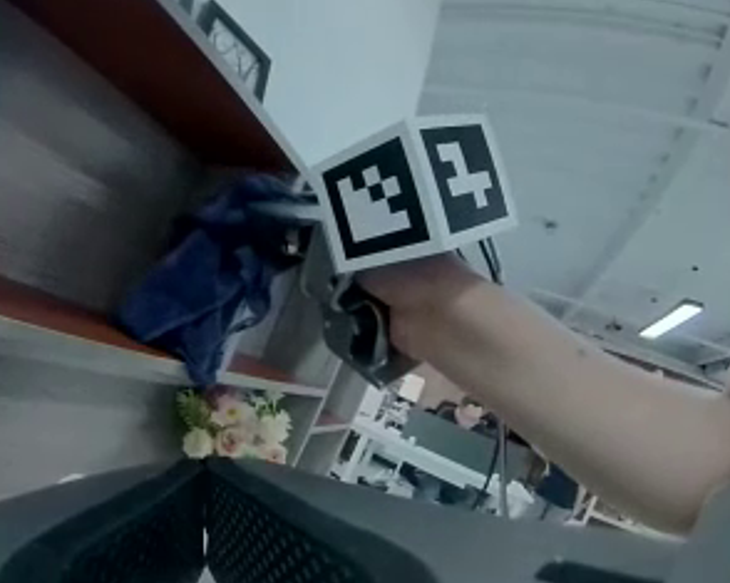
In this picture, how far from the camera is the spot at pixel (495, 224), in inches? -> 8.0 in
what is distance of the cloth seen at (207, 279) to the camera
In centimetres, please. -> 29.1 cm
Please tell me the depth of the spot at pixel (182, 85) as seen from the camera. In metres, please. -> 0.244 m
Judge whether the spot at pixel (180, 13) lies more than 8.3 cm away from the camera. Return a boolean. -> true
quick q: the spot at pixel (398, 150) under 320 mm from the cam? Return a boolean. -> true
